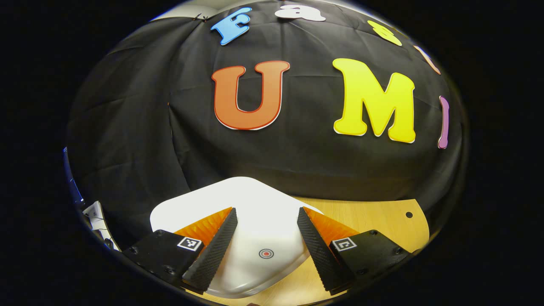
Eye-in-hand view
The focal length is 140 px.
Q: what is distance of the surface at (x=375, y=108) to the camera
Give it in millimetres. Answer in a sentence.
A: The surface at (x=375, y=108) sits 317 mm from the camera.
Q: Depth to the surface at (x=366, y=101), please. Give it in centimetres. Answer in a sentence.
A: From where the picture was taken, the surface at (x=366, y=101) is about 31.9 cm away.
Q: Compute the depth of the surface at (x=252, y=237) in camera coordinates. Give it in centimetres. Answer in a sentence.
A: The surface at (x=252, y=237) lies at roughly 12.3 cm from the camera.
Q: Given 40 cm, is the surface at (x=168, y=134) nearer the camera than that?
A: no
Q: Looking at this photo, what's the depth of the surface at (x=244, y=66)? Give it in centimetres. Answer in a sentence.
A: Relative to the camera, the surface at (x=244, y=66) sits at a depth of 38.0 cm.
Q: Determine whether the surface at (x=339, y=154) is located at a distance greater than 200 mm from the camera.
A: yes
